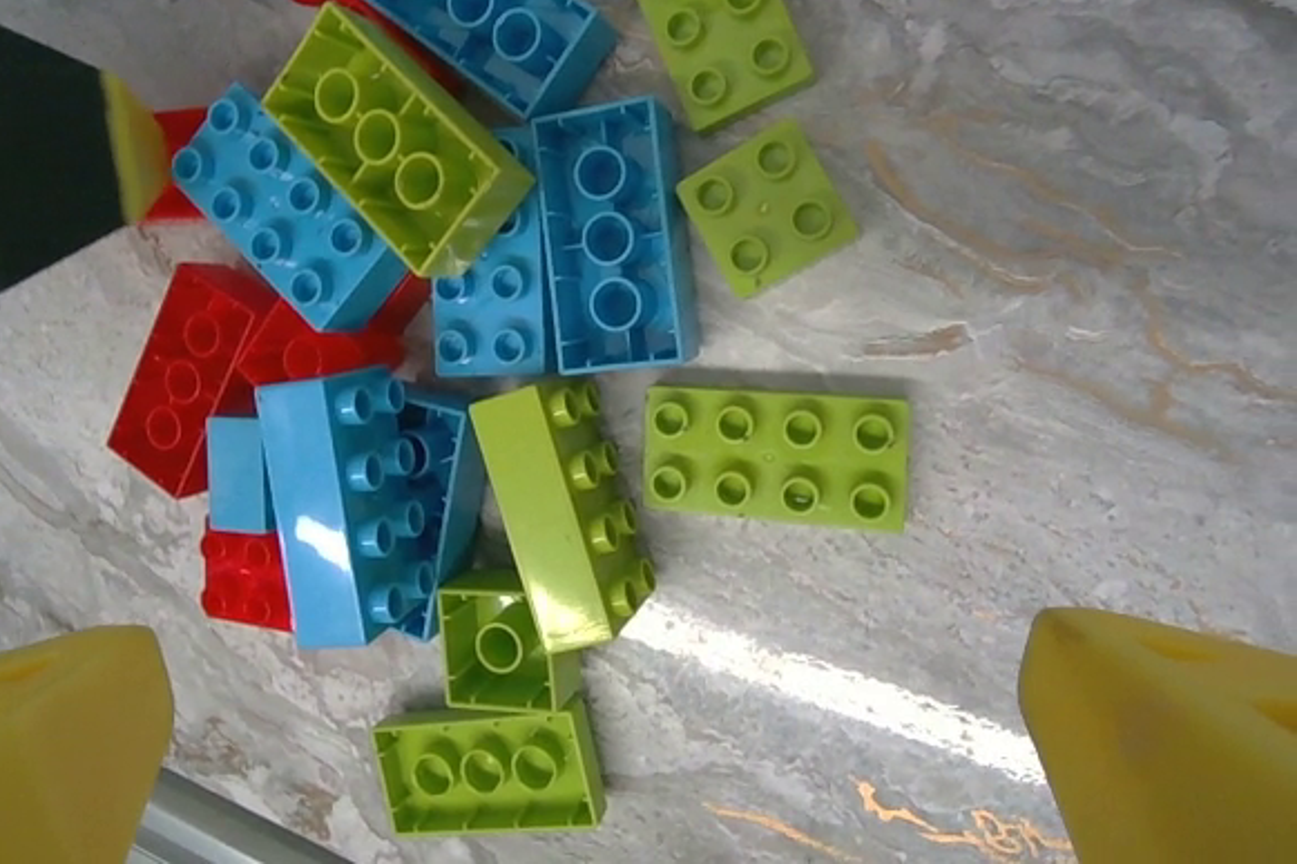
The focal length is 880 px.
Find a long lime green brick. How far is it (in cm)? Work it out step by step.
Position in the image: (420, 170)
Endpoints: (297, 48), (488, 239)
Size in pixels = sqrt((488 - 297)^2 + (239 - 48)^2) = 270 px
Real size: about 6.6 cm
Depth = focal length * real size / size in pixels = 880 * 6.6 / 270 = 21.5 cm
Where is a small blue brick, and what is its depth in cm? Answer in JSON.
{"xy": [530, 43], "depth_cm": 22.3}
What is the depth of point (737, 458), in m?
0.22
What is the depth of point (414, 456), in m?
0.23
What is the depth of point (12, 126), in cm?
18.2
